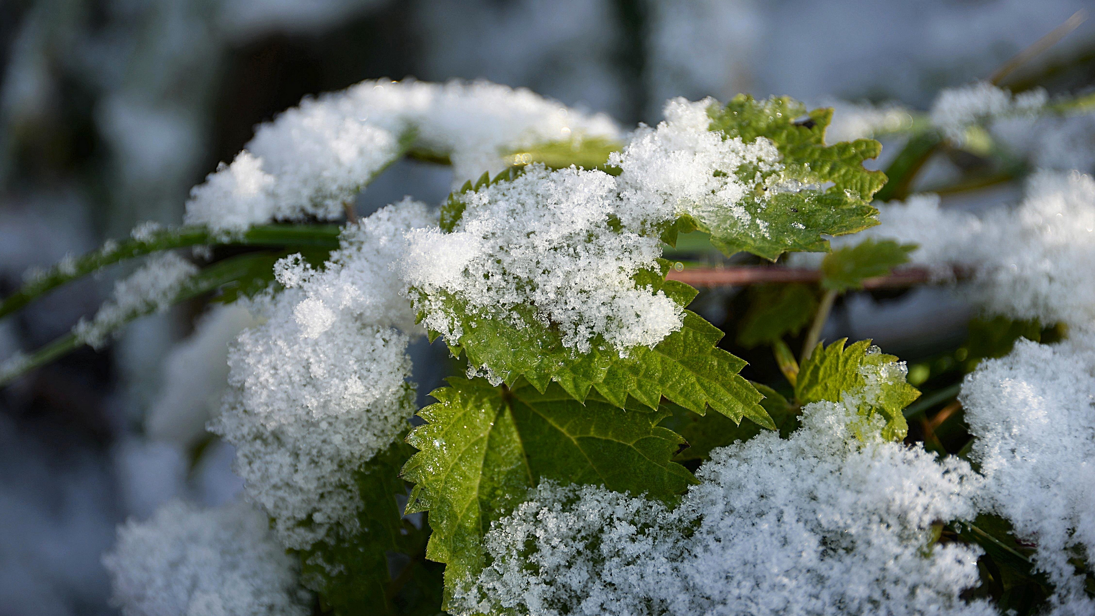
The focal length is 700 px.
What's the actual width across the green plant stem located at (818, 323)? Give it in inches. I'd put it at 0.1 in.
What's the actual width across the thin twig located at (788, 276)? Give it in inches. I'd put it at 0.1 in.
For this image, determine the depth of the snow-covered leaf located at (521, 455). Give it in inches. Depth: 3.7 in.
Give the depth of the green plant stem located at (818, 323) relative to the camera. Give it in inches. I'd say 5.3 in.
